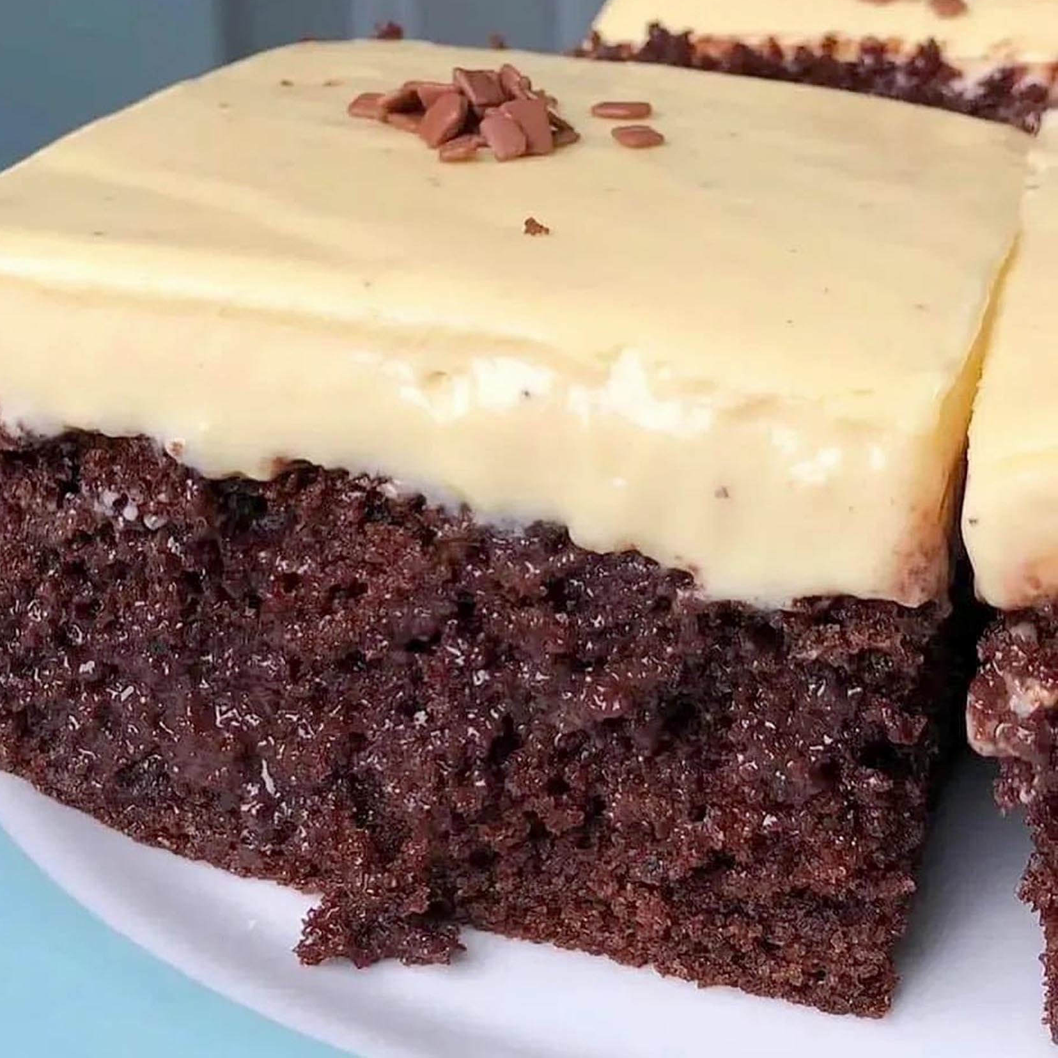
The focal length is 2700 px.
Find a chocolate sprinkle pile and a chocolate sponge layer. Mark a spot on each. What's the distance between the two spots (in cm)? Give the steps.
Chocolate sprinkle pile: pixel (472, 115), depth ≈ 19.4 cm
Chocolate sponge layer: pixel (412, 708), depth ≈ 17.8 cm
Gap across the image ≈ 4.1 cm
Depth gap = 19.4 - 17.8 = 1.6 cm
Total distance = sqrt(gap across the image^2 + depth gap^2) = sqrt(4.1^2 + 1.6^2) = 4.4 cm
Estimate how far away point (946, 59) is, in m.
0.235
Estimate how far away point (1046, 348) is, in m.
0.162
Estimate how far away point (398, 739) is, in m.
0.179
